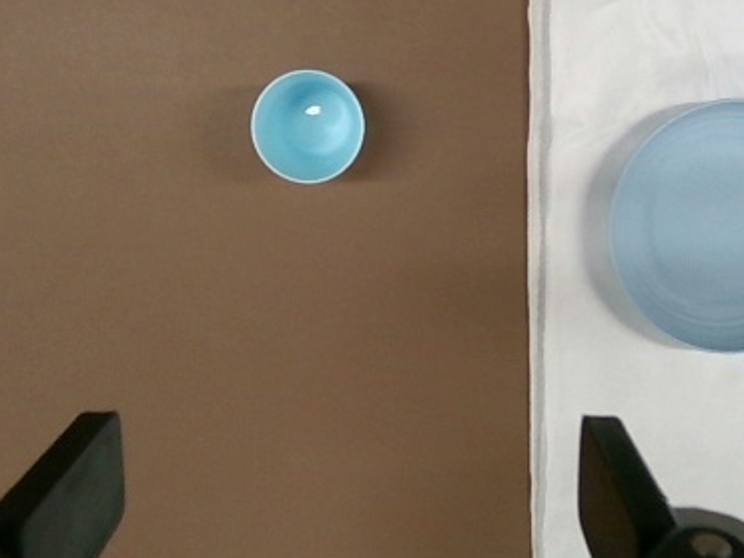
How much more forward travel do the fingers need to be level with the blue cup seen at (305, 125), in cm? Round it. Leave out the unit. 43
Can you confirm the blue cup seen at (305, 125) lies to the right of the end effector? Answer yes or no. No.
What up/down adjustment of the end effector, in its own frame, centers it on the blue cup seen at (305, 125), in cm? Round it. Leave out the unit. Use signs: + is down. -6
